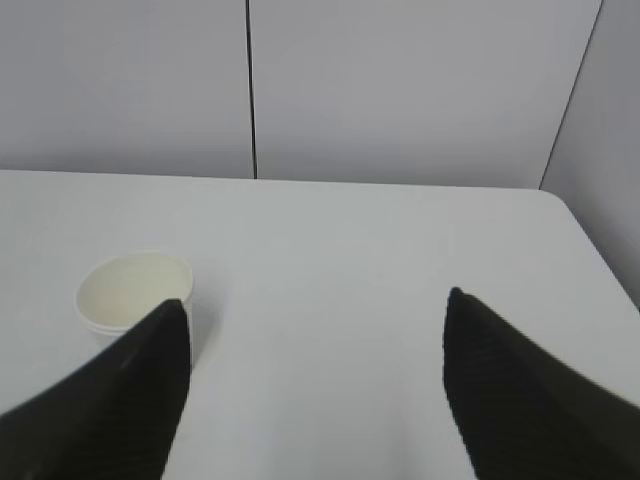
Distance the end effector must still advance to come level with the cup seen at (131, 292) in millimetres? 206 mm.
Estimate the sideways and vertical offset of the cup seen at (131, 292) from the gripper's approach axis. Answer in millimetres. Left by 130 mm; down by 120 mm.
